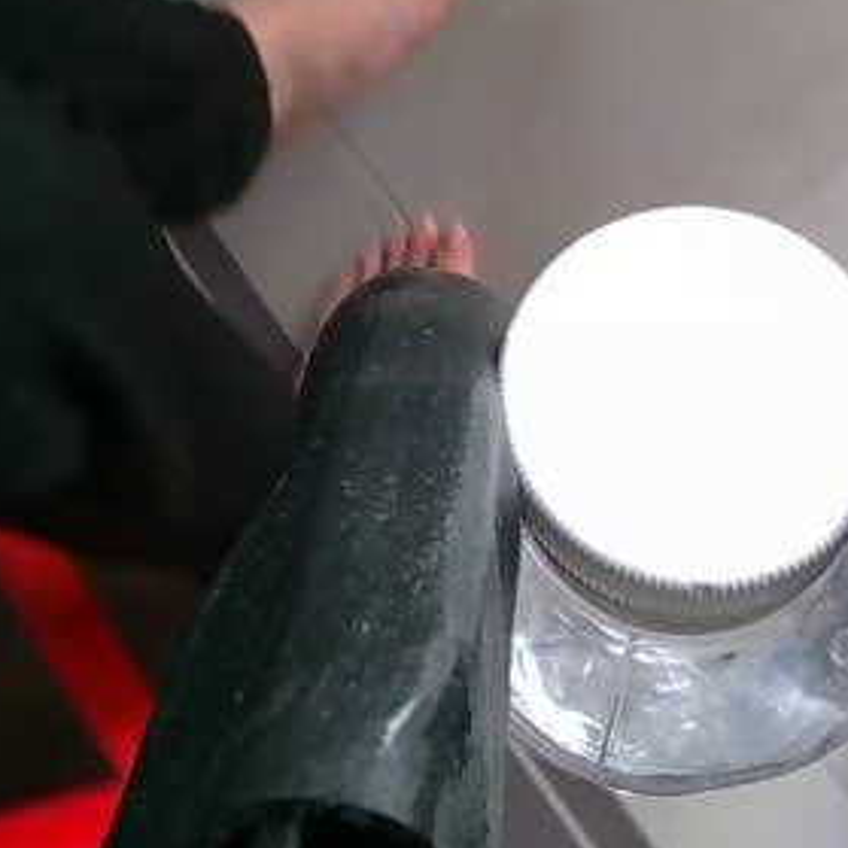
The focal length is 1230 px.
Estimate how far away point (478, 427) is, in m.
0.08
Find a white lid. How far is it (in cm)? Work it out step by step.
Position in the image: (694, 363)
Edges: (669, 208), (733, 592)
Size in the image = √((733 - 669)² + (592 - 208)²) = 389 px
Real size ≈ 2.8 cm
Distance from the camera = focal length × real size / size in the image = 1230 × 2.8 / 389 = 8.9 cm
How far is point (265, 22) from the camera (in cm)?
59.7
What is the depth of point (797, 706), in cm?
10.3
